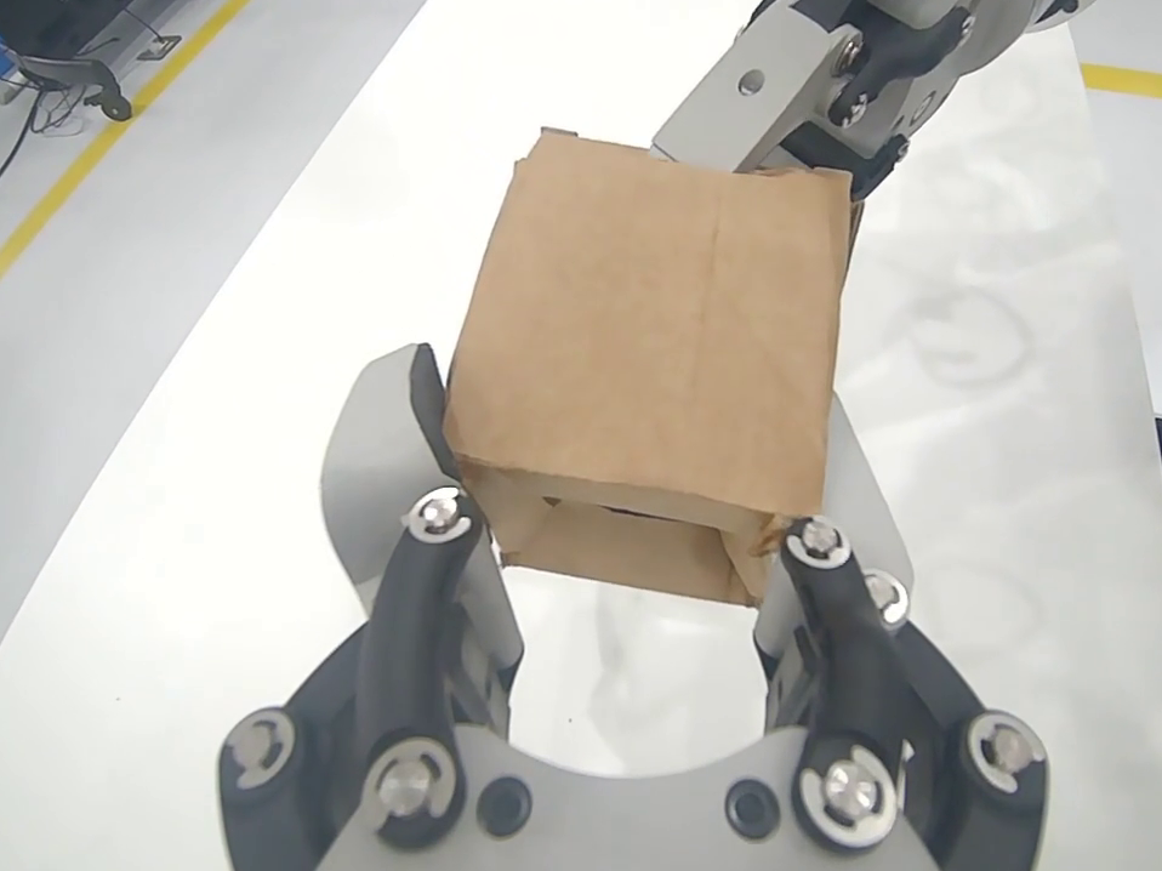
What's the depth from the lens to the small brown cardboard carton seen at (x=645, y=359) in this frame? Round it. 11 cm
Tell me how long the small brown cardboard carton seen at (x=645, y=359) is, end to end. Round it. 10 cm
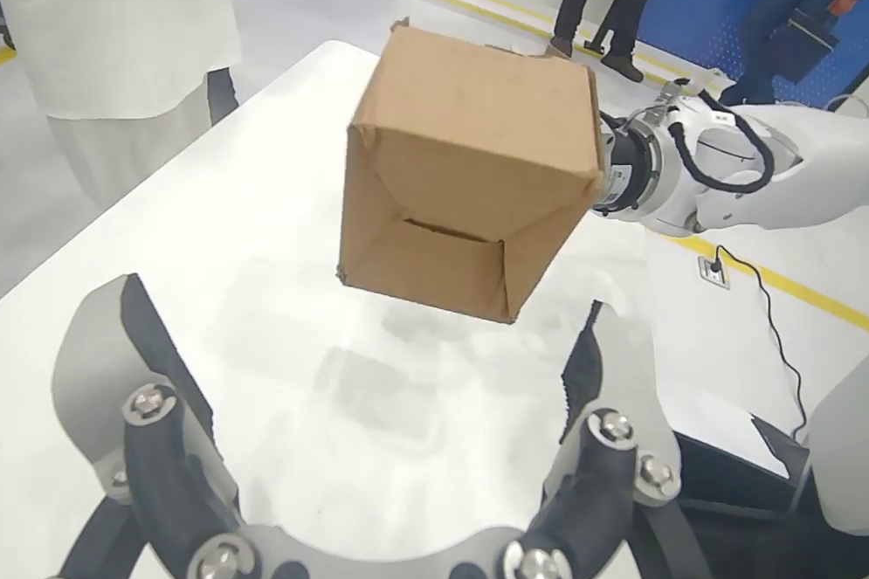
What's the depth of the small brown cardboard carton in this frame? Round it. 12 cm
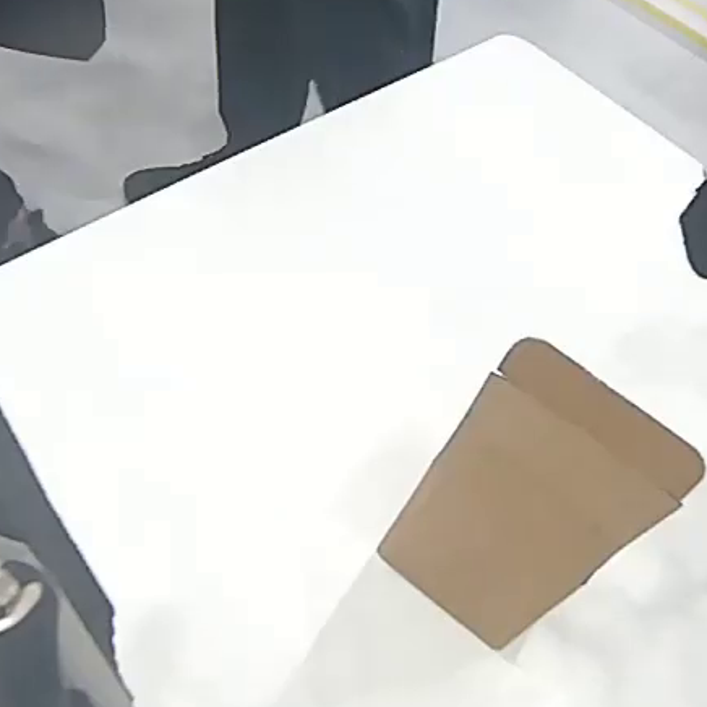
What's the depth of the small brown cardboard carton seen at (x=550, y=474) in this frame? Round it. 30 cm
